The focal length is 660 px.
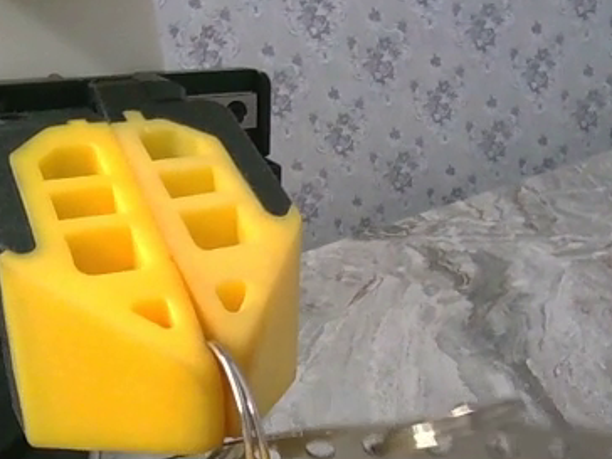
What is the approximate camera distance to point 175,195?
0.12m

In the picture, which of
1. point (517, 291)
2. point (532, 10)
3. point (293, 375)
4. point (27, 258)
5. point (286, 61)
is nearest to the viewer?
point (27, 258)

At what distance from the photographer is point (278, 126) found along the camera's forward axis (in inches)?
28.68

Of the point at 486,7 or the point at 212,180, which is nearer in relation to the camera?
the point at 212,180

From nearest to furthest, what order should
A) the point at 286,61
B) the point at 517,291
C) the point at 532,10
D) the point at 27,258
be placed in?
the point at 27,258, the point at 517,291, the point at 286,61, the point at 532,10

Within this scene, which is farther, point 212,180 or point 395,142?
point 395,142

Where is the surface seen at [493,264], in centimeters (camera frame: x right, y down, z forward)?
(17.2, 3.4, 62.2)

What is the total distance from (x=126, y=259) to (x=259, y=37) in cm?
61.8

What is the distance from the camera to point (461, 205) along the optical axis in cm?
73.9

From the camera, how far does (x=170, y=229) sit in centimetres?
10.4

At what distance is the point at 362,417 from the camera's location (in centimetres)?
48.0

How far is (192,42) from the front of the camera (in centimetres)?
67.3

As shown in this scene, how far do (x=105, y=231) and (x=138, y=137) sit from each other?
0.03 metres

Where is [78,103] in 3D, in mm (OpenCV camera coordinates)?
(-49, -27, 140)

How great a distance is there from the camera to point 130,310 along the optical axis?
0.09 meters

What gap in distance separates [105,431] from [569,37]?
786mm

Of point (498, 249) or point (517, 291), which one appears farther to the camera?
point (498, 249)

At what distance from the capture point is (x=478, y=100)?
77.4 cm

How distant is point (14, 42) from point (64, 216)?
0.166ft

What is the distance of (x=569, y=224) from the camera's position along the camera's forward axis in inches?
25.77

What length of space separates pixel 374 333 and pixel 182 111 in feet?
1.50

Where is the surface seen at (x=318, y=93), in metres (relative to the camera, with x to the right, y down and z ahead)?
(0.012, -0.145, 0.726)

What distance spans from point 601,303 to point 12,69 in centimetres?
50.5
